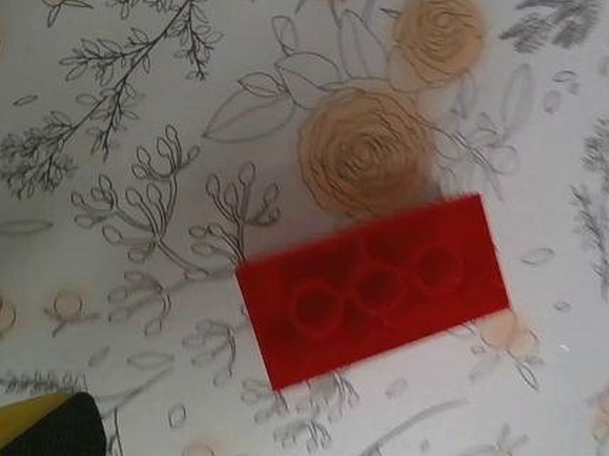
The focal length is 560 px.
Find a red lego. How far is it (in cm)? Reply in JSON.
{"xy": [382, 284], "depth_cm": 13.7}
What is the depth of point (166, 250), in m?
0.149
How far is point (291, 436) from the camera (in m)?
0.156
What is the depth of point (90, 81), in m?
0.144
